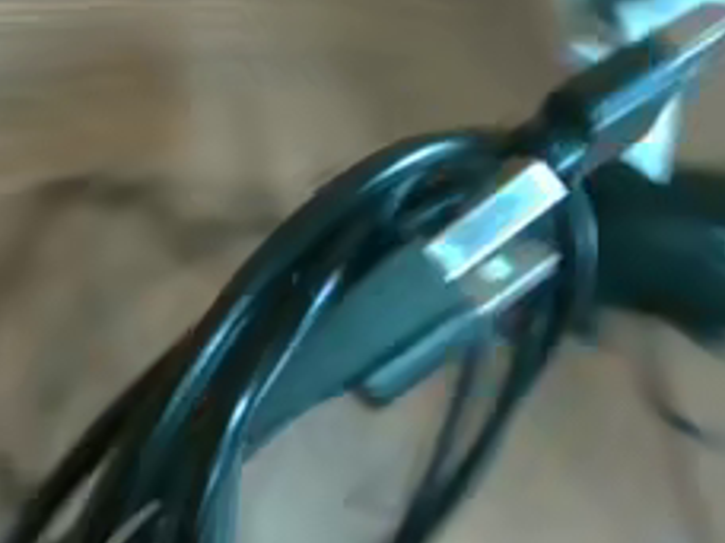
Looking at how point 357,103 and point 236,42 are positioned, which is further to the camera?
point 357,103

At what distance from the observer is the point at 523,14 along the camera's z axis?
763mm

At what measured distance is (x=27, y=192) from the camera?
307 millimetres

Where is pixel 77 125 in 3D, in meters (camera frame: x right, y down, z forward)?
(-0.094, -0.049, 0.332)

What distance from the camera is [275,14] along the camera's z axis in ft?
1.502

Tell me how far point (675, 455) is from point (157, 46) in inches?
27.01

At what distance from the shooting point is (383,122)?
21.07 inches

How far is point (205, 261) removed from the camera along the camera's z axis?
1.255 feet

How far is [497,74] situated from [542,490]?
266 mm

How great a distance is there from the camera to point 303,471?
1.375 feet

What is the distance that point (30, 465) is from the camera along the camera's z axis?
29.1 centimetres

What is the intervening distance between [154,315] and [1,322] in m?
0.070

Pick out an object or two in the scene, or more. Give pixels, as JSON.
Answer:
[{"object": "metal plug", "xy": [494, 230]}]

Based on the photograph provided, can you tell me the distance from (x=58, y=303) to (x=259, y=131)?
0.475 ft

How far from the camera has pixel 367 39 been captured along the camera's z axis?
53.6 cm

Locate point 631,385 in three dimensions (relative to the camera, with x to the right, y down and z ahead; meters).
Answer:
(0.204, 0.089, 0.847)
